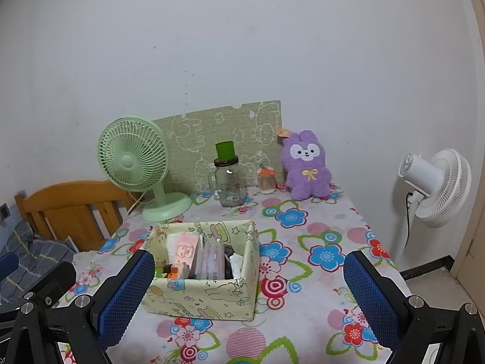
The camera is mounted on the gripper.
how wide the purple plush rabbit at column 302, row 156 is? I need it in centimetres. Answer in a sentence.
A grasp on the purple plush rabbit at column 302, row 156 requires a jaw opening of about 12.0 cm.
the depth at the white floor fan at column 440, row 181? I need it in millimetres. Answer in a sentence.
In camera coordinates, the white floor fan at column 440, row 181 has a depth of 562 mm.
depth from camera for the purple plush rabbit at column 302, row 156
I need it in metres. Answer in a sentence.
The purple plush rabbit at column 302, row 156 is at a depth of 0.656 m.
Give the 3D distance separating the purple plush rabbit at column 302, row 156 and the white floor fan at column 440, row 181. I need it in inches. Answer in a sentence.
Measured in 3D, the distance from the purple plush rabbit at column 302, row 156 to the white floor fan at column 440, row 181 is 19.5 in.
